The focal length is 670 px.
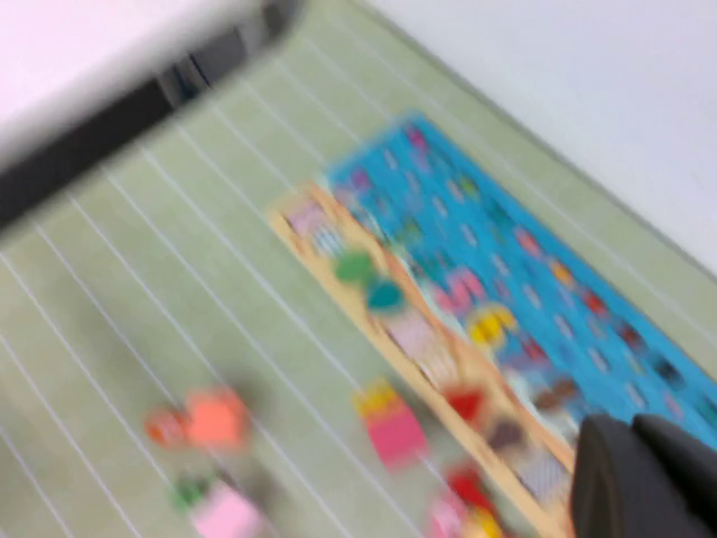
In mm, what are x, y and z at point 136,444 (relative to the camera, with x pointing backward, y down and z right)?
(-543, 133, -170)

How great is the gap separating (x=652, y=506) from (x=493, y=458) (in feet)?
1.49

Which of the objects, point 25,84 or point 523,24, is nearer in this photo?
point 523,24

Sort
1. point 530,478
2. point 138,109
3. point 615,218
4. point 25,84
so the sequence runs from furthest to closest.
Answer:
point 138,109 → point 25,84 → point 615,218 → point 530,478

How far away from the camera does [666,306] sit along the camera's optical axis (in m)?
0.56

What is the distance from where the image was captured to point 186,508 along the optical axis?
509 mm

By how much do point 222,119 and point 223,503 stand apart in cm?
36.2

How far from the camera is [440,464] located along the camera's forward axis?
52.3cm

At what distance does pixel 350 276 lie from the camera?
584mm

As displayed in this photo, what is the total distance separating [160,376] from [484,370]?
0.871 feet

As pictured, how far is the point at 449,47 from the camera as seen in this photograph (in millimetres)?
636

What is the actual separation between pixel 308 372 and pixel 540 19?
0.33 meters

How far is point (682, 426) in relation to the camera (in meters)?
0.52

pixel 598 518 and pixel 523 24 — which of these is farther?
pixel 523 24

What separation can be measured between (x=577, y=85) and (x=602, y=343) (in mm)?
205

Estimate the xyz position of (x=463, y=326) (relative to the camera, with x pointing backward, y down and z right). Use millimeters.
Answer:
(-559, 41, 94)

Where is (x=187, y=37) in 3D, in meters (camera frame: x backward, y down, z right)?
(-0.694, -0.245, -0.165)

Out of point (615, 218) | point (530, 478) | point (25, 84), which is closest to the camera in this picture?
point (530, 478)

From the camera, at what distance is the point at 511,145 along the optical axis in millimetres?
624

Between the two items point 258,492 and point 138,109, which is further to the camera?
point 138,109

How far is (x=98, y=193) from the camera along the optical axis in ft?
2.08

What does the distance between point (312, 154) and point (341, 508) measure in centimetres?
31.7

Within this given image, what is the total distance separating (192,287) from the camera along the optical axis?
0.59 m
